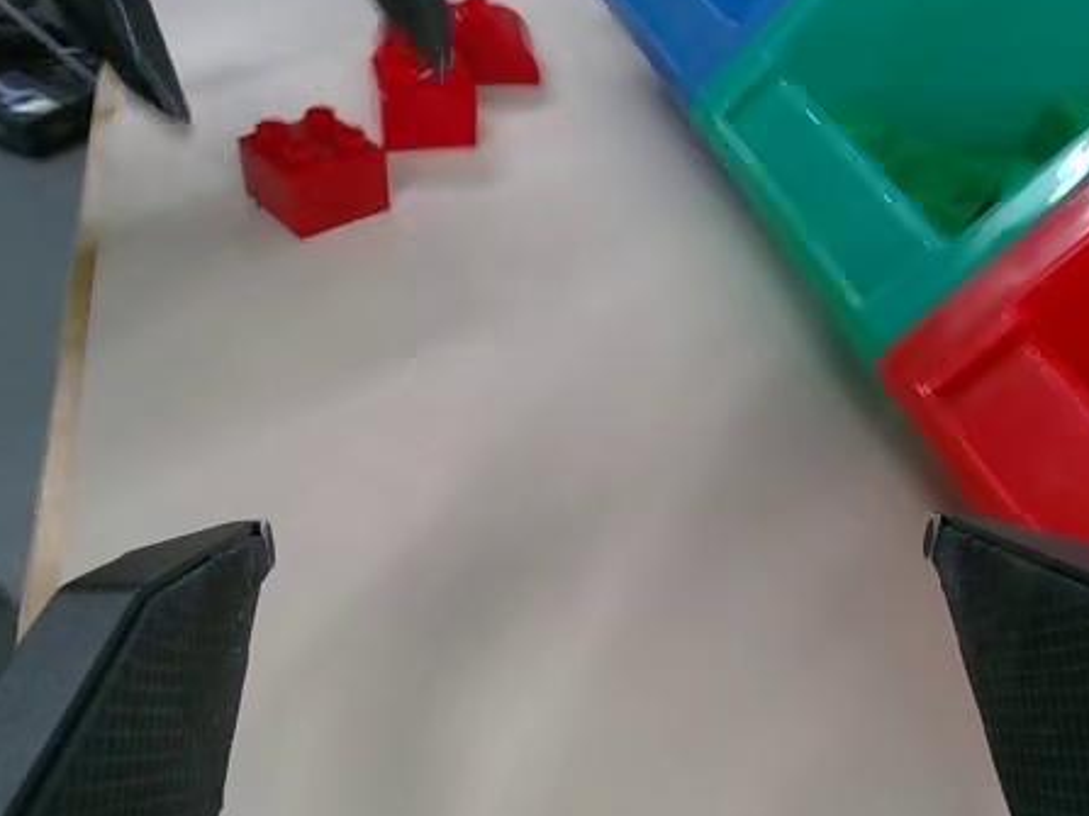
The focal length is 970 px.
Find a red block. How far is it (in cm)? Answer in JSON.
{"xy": [315, 171], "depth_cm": 26.3}
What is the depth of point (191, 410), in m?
0.221
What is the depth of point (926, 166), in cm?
27.1
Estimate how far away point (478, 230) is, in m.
0.282
